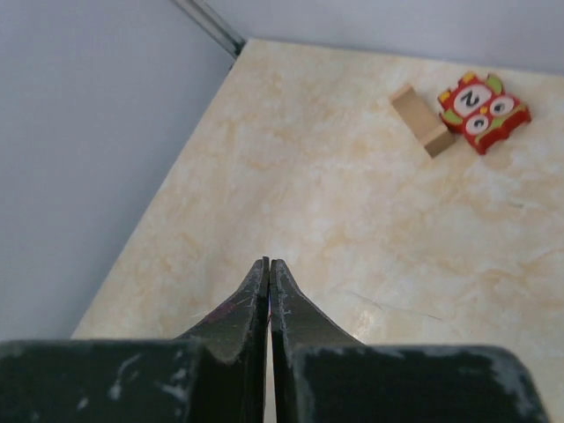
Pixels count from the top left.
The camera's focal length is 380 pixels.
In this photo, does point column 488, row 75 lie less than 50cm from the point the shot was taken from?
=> yes
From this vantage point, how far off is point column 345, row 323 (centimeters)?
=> 35.2cm
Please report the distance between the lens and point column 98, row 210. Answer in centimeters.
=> 67.7cm
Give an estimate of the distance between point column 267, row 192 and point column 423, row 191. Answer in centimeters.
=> 19.7cm
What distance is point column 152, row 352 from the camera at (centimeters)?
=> 3.4cm
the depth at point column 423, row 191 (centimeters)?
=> 35.1cm
